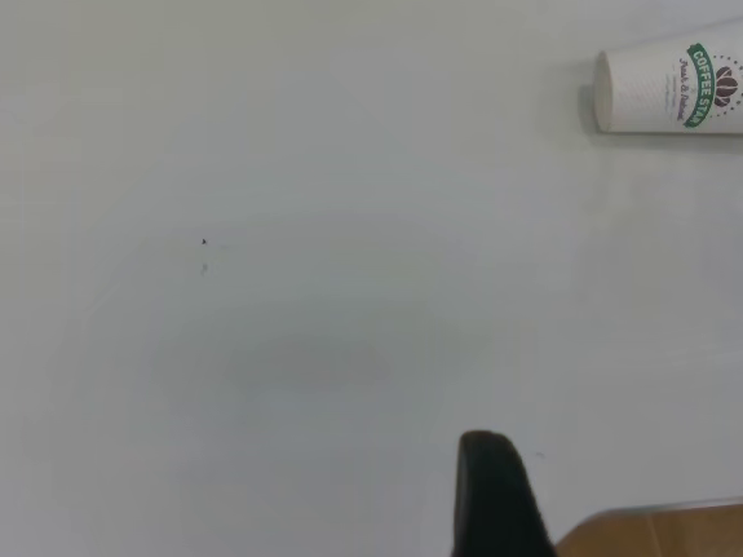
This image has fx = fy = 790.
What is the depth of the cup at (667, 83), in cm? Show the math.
Actual size ≈ 6.4 cm
Edge pixels: (667, 40), (667, 133)
Apparent size = 133 - 40 = 93 px
Distance from the camera = focal length * actual size / apparent size = 790 * 6.4 / 93 = 54.4 cm
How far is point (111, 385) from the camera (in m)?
0.504
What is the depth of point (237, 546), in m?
0.460
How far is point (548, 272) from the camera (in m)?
0.538
